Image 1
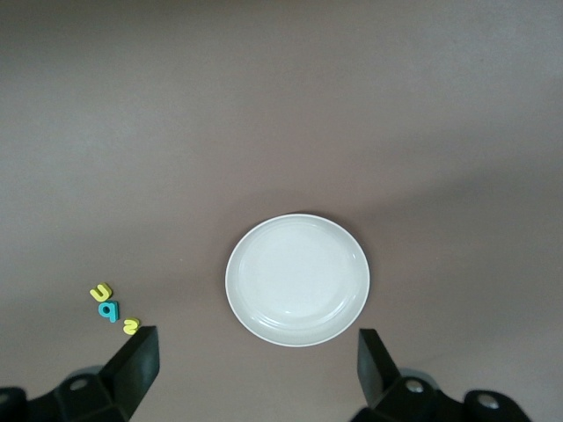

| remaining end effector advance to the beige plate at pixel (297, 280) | 12.5 inches. |
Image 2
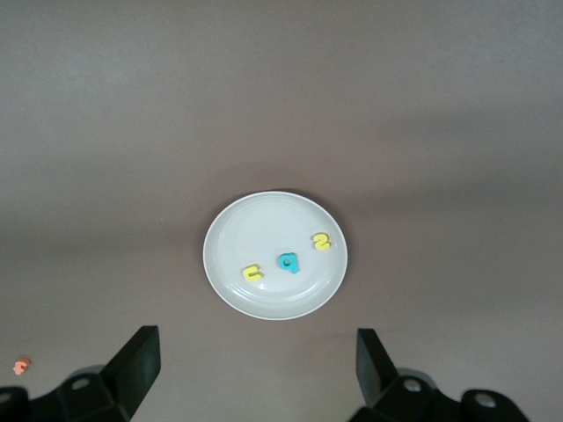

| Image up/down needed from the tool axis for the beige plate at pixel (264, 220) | Up. |
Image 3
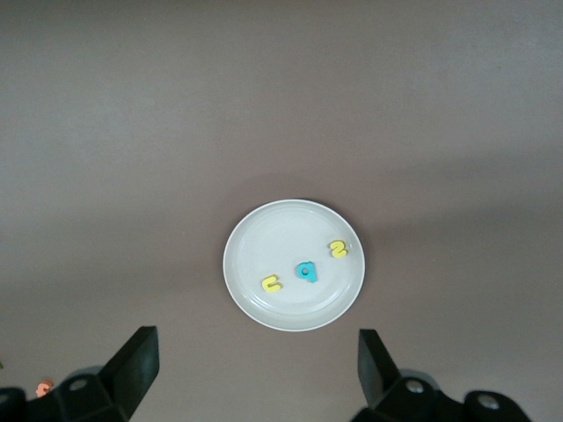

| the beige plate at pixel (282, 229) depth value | 19.1 inches. |
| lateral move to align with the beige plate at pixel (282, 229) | 0.5 inches to the right. |
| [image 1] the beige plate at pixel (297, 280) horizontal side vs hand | Right. |
